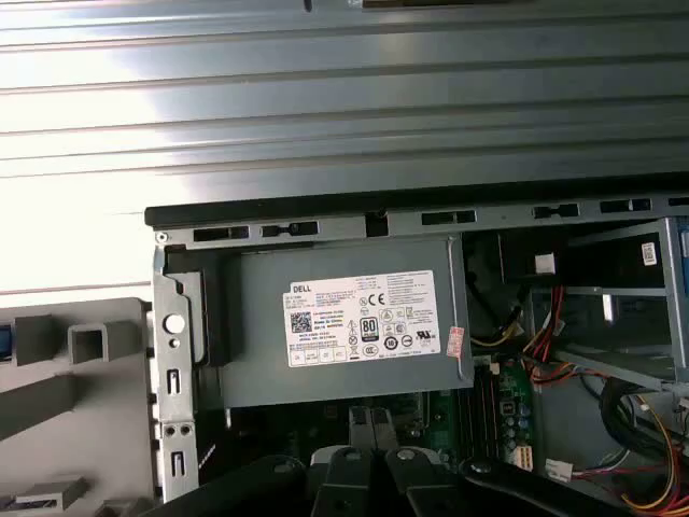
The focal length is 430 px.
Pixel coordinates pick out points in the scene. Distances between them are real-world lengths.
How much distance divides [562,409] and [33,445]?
451 mm

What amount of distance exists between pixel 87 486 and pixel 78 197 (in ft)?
0.812

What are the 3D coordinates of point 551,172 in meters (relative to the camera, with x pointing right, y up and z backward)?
(0.190, 0.083, -0.387)

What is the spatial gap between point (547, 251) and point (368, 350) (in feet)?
0.352

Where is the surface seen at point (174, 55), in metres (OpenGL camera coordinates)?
(-0.154, 0.189, -0.382)

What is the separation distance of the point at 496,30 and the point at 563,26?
0.064 meters

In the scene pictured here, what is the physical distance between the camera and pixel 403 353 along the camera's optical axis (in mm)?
216

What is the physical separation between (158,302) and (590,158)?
384mm

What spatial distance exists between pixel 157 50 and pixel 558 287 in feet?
1.305

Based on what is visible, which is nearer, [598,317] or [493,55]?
[598,317]

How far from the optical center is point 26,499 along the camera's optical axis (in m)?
0.329

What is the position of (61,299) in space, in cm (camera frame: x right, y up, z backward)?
(-24.6, -3.1, -36.7)

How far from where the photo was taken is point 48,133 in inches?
14.77

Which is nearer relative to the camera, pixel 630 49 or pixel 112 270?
pixel 112 270

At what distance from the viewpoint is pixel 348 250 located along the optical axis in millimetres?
218

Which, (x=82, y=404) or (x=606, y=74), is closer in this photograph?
(x=82, y=404)

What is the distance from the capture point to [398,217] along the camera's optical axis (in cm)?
21.0

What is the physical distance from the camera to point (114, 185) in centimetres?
37.4

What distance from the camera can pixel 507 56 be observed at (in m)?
0.392

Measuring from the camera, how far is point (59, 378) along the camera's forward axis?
347mm

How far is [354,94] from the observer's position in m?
0.385
